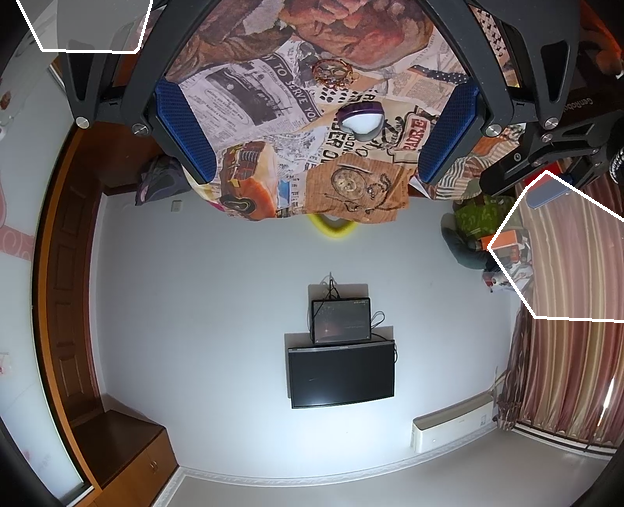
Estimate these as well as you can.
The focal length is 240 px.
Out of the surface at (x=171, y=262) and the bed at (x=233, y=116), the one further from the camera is the surface at (x=171, y=262).
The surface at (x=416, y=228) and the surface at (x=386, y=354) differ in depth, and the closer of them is the surface at (x=386, y=354).
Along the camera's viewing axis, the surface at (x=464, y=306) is 1.70 metres out.
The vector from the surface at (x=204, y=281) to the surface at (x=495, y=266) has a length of 2.07 metres.
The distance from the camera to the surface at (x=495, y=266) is 1.40 metres.
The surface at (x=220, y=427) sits 1.31 metres from the camera.
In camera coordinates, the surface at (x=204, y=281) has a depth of 1.53 metres.
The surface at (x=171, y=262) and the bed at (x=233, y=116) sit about 1.47 metres from each other.
